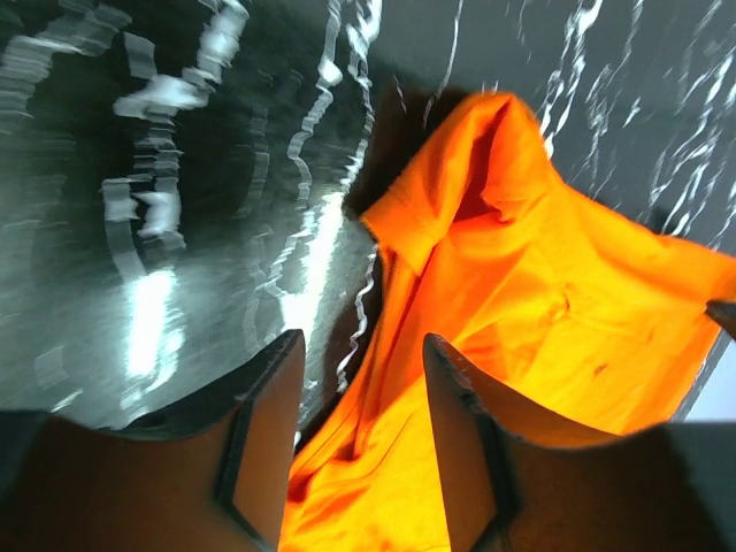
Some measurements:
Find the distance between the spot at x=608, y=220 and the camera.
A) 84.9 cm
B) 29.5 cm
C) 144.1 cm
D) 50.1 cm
B
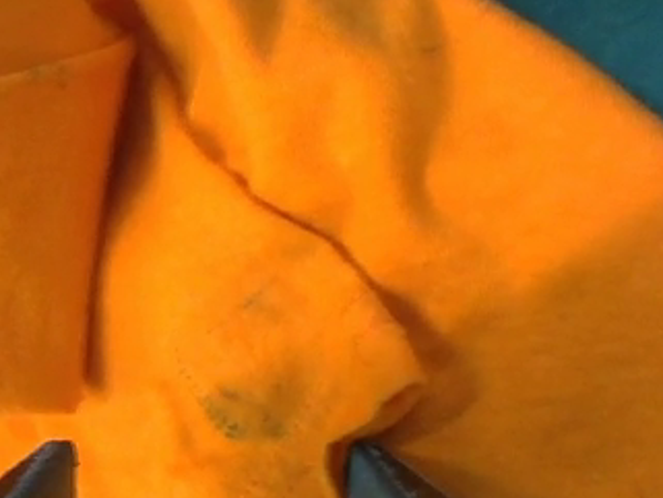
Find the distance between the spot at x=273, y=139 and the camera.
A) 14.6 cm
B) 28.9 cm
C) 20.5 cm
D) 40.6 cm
A
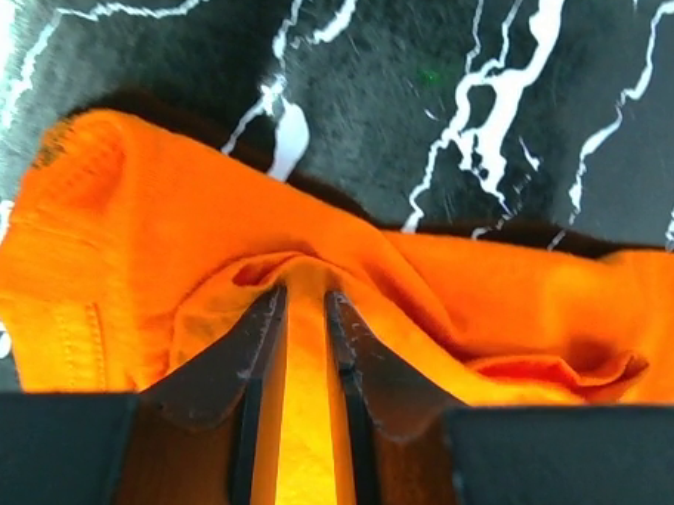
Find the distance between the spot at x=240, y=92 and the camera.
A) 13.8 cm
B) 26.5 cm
A
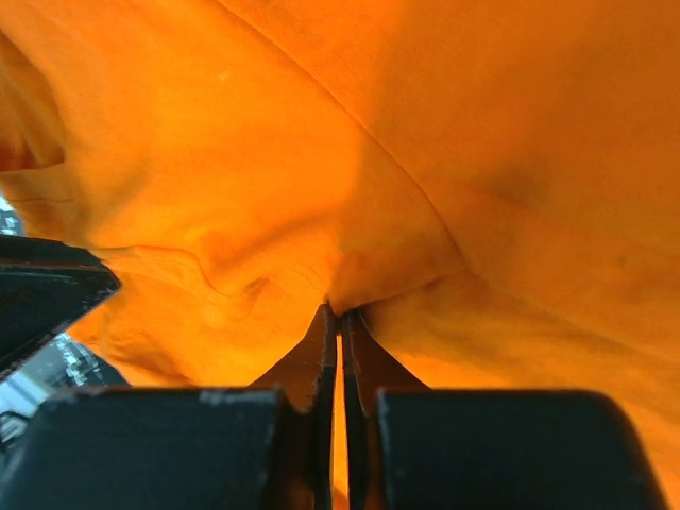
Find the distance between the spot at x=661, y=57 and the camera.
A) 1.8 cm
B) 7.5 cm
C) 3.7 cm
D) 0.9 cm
B
